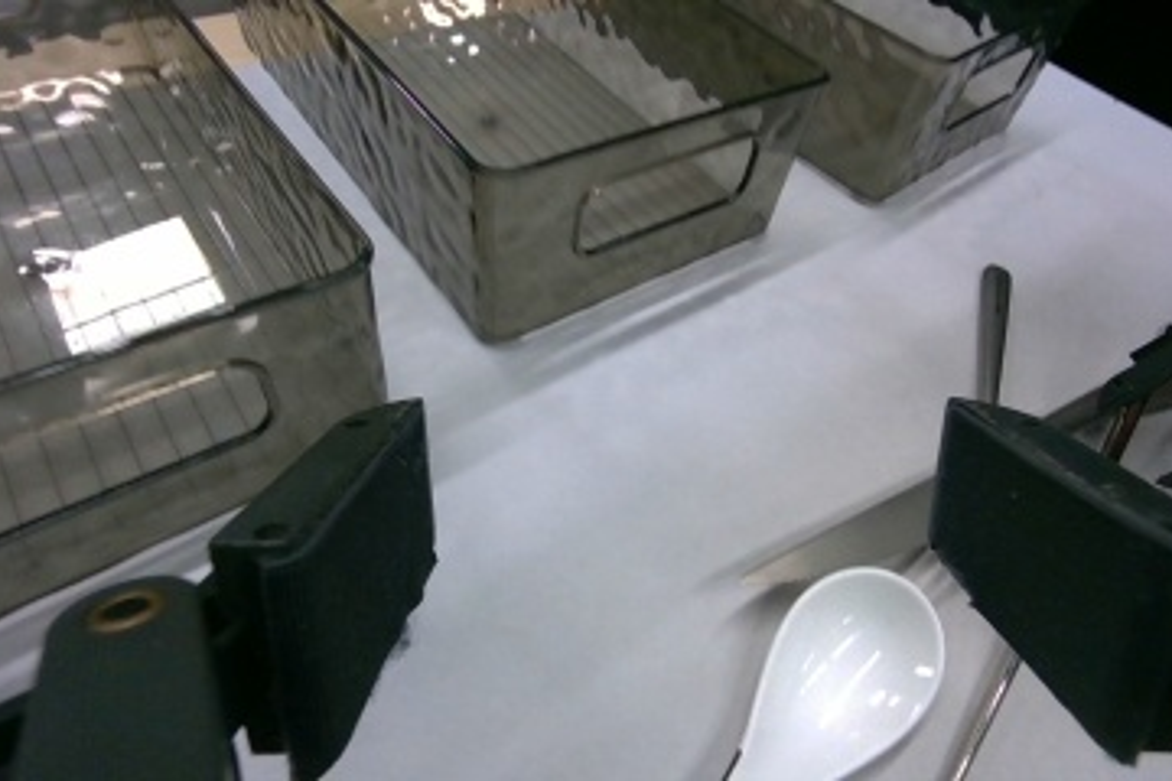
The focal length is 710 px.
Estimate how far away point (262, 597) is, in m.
0.063
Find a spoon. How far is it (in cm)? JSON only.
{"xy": [841, 675], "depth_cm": 20.4}
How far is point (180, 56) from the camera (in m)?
0.265
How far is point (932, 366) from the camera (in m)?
0.290
